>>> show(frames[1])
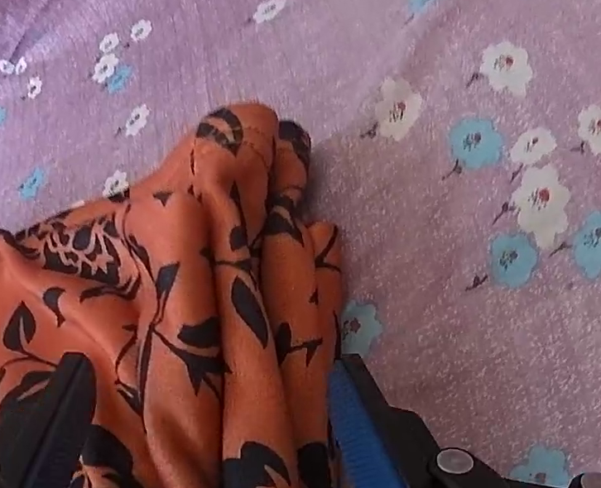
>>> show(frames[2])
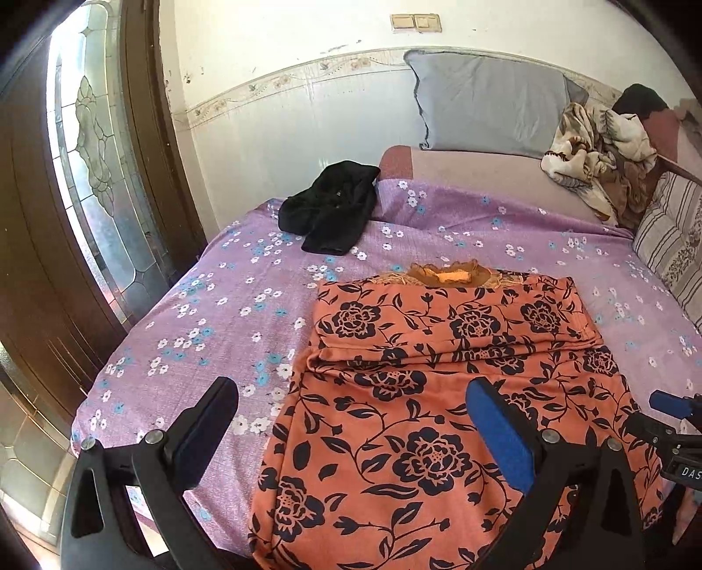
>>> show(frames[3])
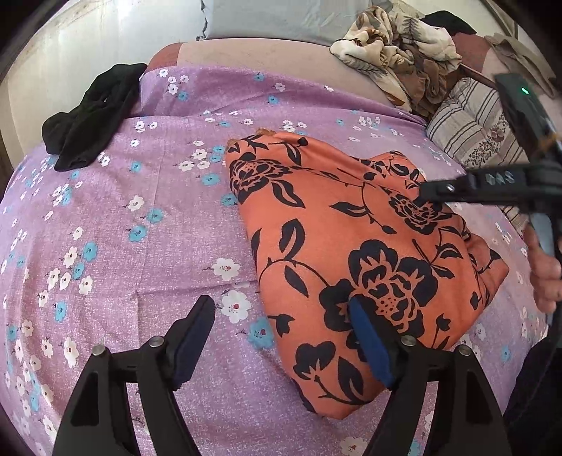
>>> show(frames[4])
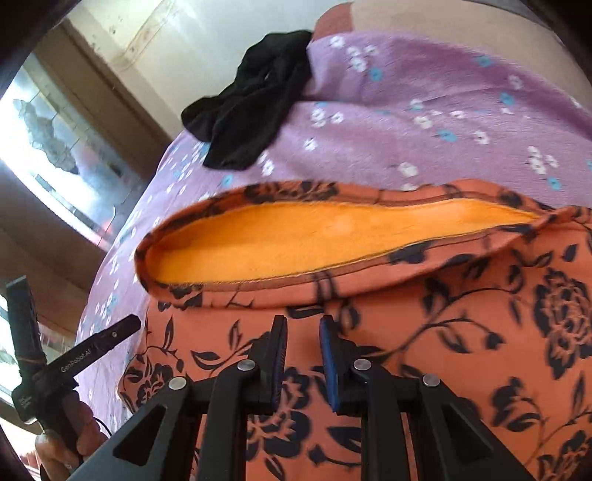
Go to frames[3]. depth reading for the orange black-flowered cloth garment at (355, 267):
12.3 centimetres
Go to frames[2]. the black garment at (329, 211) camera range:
64.3 centimetres
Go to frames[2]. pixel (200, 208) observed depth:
106.4 centimetres
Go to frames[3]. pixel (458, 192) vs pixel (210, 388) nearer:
pixel (210, 388)
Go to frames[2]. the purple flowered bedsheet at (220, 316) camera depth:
47.6 centimetres
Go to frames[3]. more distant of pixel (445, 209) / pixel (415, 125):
pixel (415, 125)
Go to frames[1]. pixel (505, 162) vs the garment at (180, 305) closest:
the garment at (180, 305)
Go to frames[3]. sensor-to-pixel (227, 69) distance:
34.5 centimetres
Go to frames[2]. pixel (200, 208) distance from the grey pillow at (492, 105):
124.4 centimetres
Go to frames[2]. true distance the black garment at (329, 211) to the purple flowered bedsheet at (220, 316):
36.3 centimetres
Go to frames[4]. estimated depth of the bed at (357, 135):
24.3 centimetres
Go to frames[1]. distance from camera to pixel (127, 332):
15.2 centimetres
